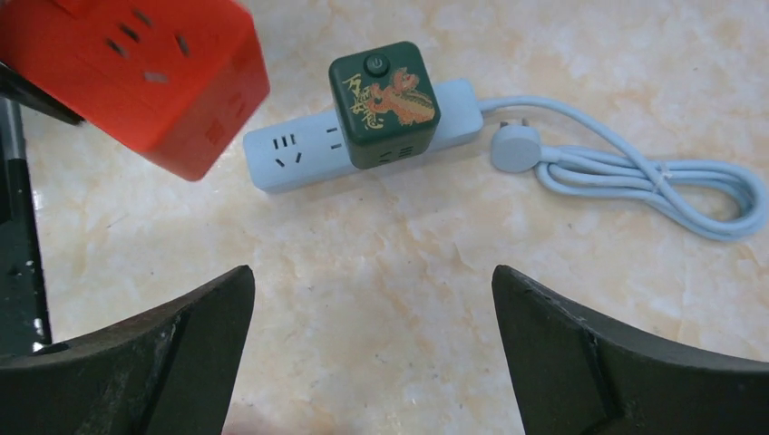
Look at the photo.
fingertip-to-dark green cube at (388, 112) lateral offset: 0.6 centimeters right
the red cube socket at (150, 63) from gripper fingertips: 10.1 centimeters
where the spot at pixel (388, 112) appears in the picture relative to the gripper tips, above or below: above
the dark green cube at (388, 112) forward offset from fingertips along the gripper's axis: 11.2 centimeters
